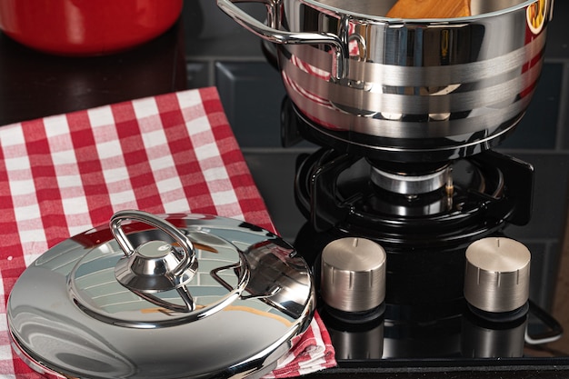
Input: 20 millimeters of clearance, enough for the stove control knob seen at <497, 274>?
Output: no
Input: Which sits further from the lens, the gas burner seen at <414, 196> or the stove control knob seen at <497, 274>?
Output: the gas burner
Input: In the actual world, the gas burner seen at <414, 196> is how far from the stove control knob seen at <497, 274>? I need it in millimeters. A rough figure will do.
Output: 172 millimeters
